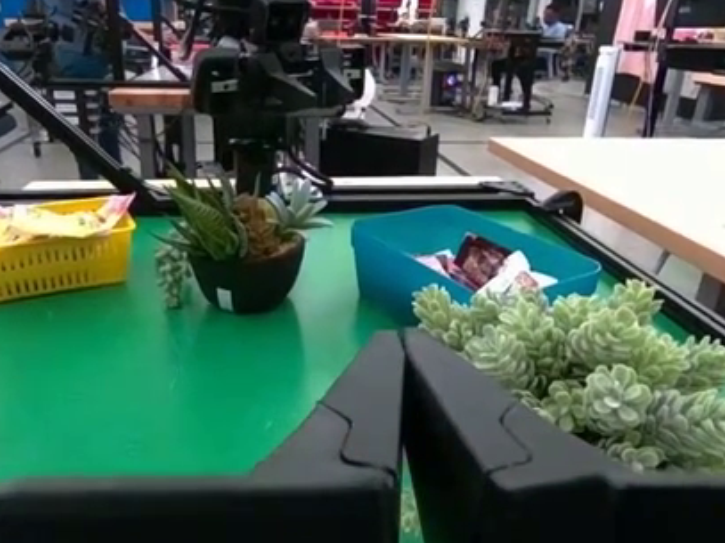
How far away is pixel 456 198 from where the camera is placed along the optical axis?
2.770 ft

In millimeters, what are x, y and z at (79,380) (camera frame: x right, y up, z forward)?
(-194, -74, 388)

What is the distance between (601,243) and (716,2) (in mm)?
4151

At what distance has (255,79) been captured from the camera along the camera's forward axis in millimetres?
537

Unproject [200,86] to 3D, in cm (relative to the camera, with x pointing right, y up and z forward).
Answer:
(-15.0, 17.1, 52.7)

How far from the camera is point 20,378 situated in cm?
38.6

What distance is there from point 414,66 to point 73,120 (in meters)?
3.638

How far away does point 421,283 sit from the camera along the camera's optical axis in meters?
0.447

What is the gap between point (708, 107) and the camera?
13.009 ft

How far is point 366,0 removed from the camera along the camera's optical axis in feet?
14.894

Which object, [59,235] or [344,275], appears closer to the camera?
[59,235]

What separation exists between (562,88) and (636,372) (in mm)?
5207

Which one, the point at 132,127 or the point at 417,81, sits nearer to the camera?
the point at 132,127

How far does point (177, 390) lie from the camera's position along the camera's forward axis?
0.381 meters

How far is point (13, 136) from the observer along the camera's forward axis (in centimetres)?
352.1

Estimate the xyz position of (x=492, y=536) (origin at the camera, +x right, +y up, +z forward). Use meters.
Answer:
(0.013, -0.028, 0.061)

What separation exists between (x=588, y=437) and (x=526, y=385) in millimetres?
27

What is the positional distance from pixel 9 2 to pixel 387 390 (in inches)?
110.94

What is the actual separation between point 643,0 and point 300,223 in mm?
4666

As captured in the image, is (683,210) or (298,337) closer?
(298,337)

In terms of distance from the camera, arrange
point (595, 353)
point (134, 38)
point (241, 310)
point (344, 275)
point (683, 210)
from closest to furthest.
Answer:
1. point (595, 353)
2. point (241, 310)
3. point (344, 275)
4. point (683, 210)
5. point (134, 38)

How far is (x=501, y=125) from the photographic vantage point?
435.2 centimetres

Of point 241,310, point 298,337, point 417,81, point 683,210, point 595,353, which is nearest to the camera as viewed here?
point 595,353
